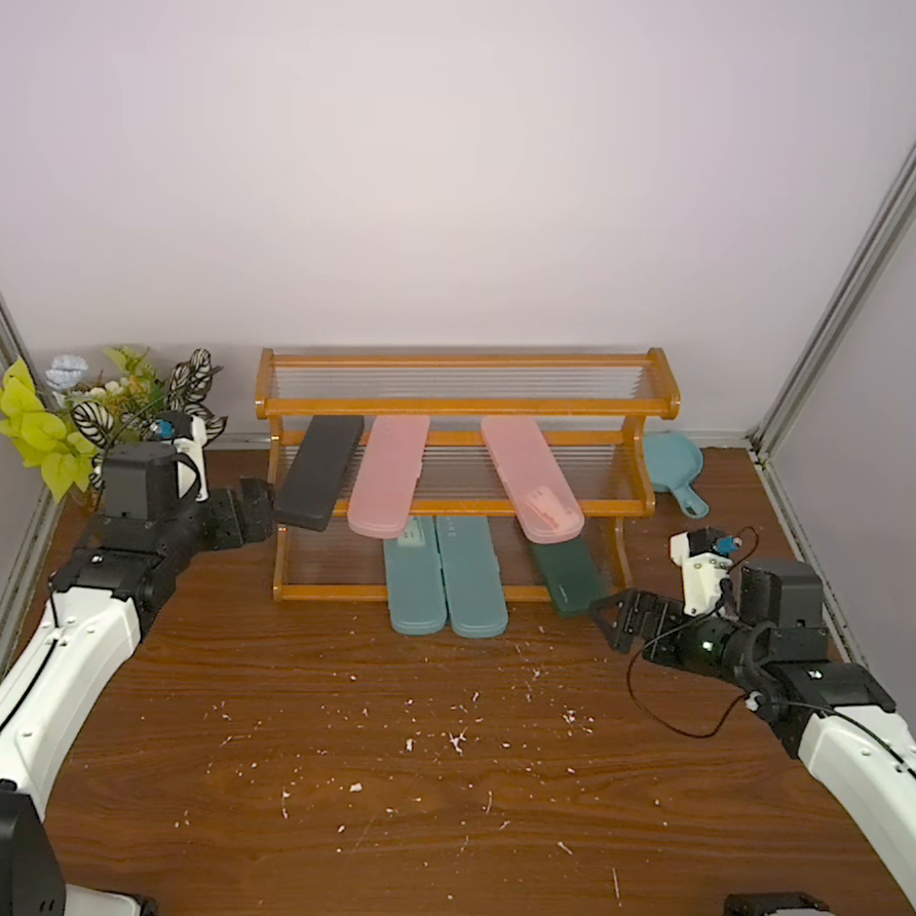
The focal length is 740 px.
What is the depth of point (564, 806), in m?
0.860
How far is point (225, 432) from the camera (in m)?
0.953
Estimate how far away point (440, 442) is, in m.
1.013
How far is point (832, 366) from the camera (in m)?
1.099
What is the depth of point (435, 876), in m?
0.818
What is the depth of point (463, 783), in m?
0.879
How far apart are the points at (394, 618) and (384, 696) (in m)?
0.100
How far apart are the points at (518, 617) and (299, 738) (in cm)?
33.5
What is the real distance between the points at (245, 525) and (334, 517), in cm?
18.5
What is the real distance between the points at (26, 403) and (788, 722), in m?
0.900
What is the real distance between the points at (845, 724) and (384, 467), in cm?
57.9
